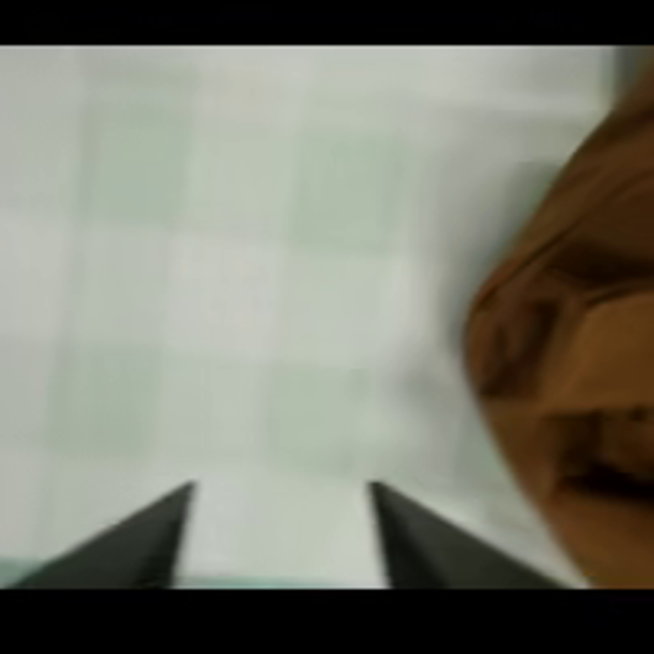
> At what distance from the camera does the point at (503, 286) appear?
About 29.1 cm.
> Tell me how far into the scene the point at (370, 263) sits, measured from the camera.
About 28.5 cm.
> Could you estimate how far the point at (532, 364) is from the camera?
About 29.4 cm.
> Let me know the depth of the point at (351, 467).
About 29.6 cm.
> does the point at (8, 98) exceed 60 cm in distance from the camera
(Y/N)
N.
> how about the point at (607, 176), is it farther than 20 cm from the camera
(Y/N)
Y.
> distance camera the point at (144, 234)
About 27.4 cm.
